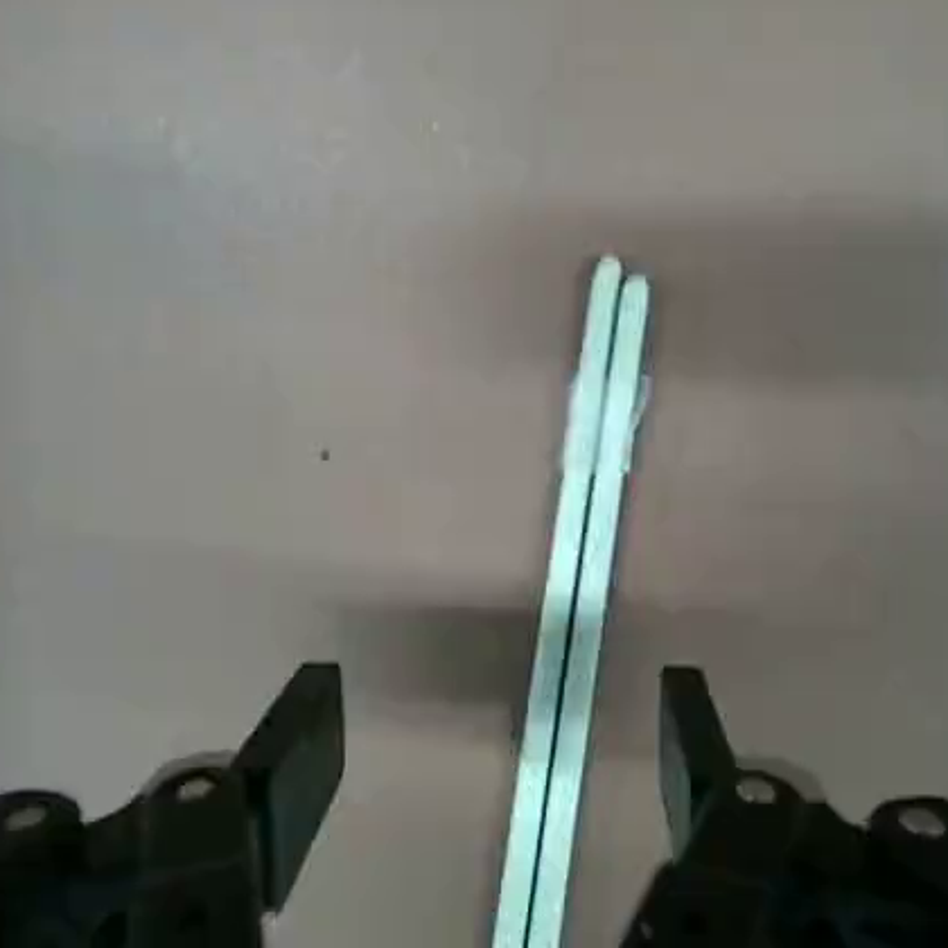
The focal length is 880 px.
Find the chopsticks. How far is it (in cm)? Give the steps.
Pixel: (581, 590)
Endpoints: (540, 600), (607, 611)
Span in the image = √((607 − 540)² + (611 − 600)²) = 68 px
Real span ≈ 1.4 cm
Depth = focal length × real span ÷ span in the image = 880 × 1.4 ÷ 68 = 18.1 cm
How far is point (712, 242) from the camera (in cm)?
16.4
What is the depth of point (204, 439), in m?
0.180
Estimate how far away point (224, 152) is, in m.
0.168
